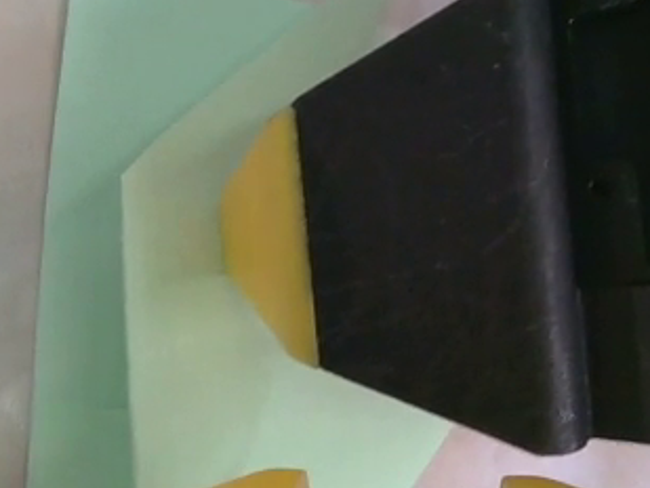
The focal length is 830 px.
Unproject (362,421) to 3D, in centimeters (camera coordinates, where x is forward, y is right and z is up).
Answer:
(18.2, 0.9, -3.8)

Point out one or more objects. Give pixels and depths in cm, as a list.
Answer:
- paper [141, 97]: 17.0 cm

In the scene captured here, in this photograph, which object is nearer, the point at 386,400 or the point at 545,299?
the point at 545,299

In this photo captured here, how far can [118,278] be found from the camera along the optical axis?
0.159 m

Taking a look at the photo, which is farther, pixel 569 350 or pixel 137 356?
pixel 137 356

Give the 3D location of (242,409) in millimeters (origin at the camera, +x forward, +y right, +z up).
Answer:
(167, -16, -32)

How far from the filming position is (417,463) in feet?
0.613

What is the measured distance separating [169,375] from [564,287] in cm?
9.0

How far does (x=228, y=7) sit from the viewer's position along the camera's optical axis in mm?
186

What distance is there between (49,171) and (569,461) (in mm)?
145

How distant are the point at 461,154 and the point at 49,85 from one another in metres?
0.094

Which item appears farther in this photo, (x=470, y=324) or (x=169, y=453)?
(x=169, y=453)

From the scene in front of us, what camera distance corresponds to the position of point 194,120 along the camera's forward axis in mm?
175

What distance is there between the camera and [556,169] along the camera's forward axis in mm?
92

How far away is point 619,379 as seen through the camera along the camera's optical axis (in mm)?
96

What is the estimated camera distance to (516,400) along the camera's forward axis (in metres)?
0.095

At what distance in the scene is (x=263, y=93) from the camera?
18.6cm
